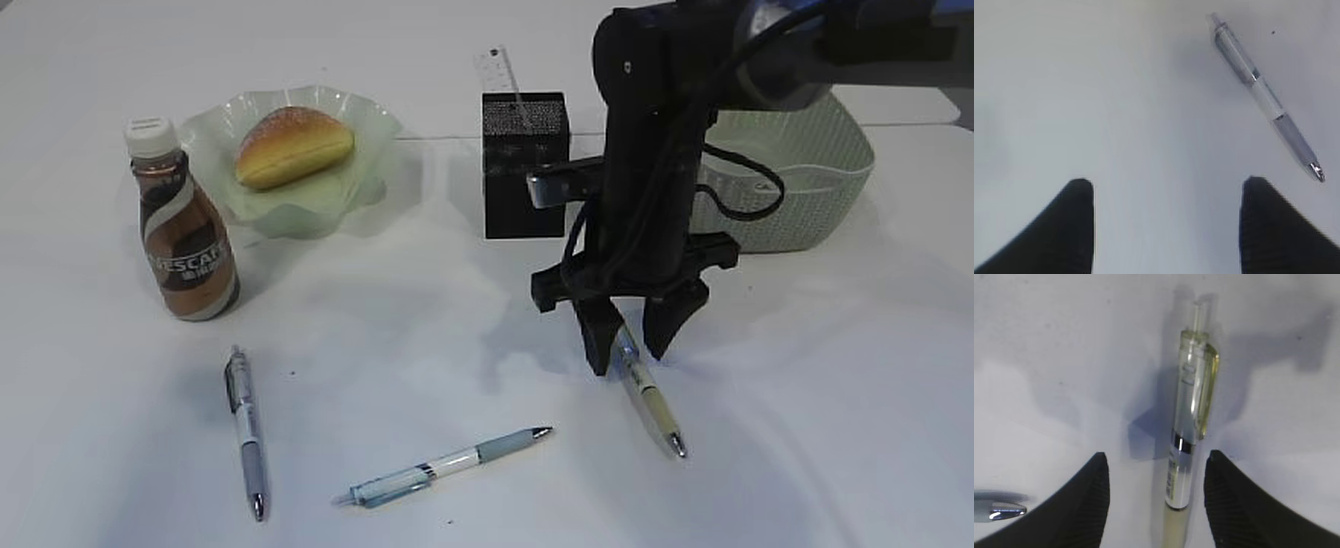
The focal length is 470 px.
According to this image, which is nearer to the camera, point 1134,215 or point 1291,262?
point 1291,262

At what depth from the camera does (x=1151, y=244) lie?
0.340 m

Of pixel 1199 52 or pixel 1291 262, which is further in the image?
pixel 1199 52

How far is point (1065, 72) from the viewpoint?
0.355m

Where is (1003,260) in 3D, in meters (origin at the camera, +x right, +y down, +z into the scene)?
(-0.026, 0.021, 0.084)

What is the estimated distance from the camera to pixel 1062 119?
0.350 metres

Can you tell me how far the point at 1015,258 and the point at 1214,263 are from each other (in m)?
0.272

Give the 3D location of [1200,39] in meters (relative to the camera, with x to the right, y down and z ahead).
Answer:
(0.034, -0.076, 0.362)

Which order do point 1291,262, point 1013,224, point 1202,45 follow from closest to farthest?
point 1291,262 → point 1013,224 → point 1202,45

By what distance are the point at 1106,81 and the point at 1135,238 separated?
11.6cm

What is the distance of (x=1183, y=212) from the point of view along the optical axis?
0.344m

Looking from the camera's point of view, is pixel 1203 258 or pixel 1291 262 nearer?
pixel 1291 262

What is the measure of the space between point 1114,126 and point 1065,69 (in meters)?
0.058

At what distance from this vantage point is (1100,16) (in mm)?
362

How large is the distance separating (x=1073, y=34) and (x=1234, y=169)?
0.160 meters

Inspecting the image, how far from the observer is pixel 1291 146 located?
0.350 m

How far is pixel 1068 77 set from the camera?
1.164 ft

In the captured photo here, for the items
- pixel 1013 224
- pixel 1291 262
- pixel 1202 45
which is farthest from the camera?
pixel 1202 45

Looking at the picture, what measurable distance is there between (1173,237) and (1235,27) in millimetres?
166

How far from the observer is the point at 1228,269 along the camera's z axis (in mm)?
340

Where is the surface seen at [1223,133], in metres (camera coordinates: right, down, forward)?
(0.050, -0.003, 0.352)

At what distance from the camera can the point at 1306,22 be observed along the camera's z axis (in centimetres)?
36.8
